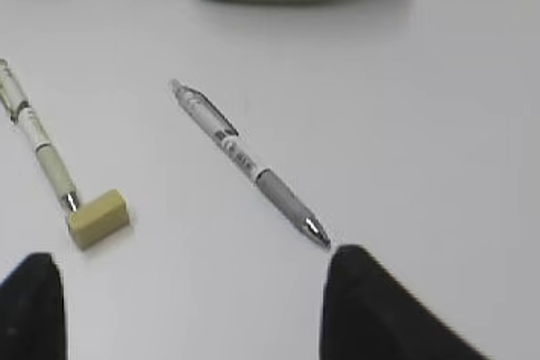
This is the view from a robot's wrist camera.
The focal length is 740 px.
(1) Is the grey pen at pixel column 251, row 164 beyond where the jaws end up after a 10 cm advance along their pointing direction?
Solution: yes
(2) How far laterally do the gripper fingers have to travel to be aligned with the grey pen at pixel column 251, row 164? Tell me briefly.
Solution: That's 3.6 cm to the right.
